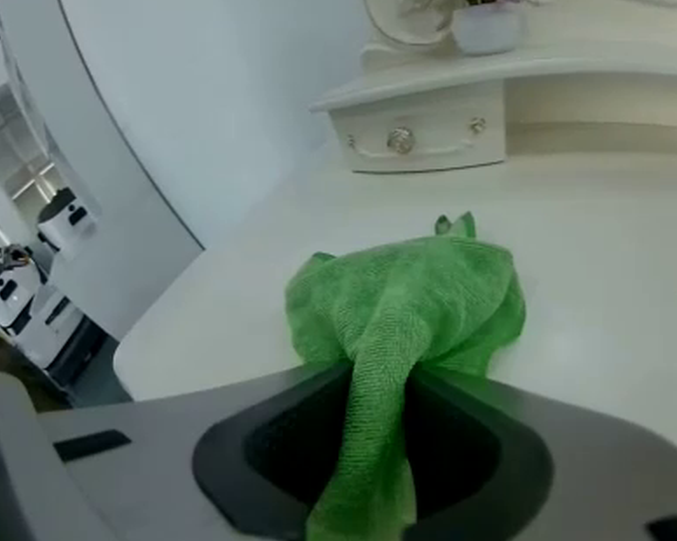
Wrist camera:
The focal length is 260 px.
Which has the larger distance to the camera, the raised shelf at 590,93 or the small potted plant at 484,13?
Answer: The raised shelf
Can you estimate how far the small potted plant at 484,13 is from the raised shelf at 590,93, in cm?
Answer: Approximately 15.8 cm
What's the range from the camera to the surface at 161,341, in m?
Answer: Approximately 0.225 m
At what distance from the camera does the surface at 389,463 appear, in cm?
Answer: Approximately 9.6 cm
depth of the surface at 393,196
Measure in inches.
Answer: Approximately 9.2 in
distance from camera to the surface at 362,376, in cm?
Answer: Approximately 10.1 cm
